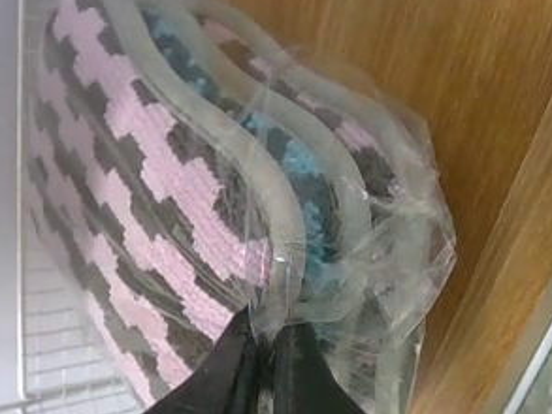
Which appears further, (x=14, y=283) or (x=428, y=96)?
(x=14, y=283)

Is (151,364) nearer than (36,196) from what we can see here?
Yes

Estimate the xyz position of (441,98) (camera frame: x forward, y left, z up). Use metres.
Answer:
(0.181, -0.040, 0.026)

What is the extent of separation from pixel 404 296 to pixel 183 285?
4.7 centimetres

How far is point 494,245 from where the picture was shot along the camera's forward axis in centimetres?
17.0

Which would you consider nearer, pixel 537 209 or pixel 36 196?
pixel 537 209

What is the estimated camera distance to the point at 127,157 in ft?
0.565

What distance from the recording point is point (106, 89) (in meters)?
0.180

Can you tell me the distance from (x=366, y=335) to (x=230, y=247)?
0.110 ft

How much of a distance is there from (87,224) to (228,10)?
6.8cm

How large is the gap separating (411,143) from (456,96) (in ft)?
0.075

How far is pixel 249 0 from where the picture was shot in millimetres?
264

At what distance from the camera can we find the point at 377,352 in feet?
0.510

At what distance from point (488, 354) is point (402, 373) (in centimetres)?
2.6

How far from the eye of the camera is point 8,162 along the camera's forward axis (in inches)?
12.41

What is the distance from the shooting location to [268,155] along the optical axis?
148mm

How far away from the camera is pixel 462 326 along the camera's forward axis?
182 millimetres

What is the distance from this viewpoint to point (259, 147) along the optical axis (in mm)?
150

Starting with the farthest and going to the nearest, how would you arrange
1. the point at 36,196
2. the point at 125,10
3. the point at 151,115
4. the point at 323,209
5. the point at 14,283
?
the point at 14,283 → the point at 36,196 → the point at 125,10 → the point at 151,115 → the point at 323,209

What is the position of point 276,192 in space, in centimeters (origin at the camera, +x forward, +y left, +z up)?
(14.2, 0.0, 0.3)

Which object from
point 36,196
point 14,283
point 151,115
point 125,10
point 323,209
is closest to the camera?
point 323,209

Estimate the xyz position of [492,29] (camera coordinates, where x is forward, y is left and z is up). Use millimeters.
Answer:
(164, -48, 39)
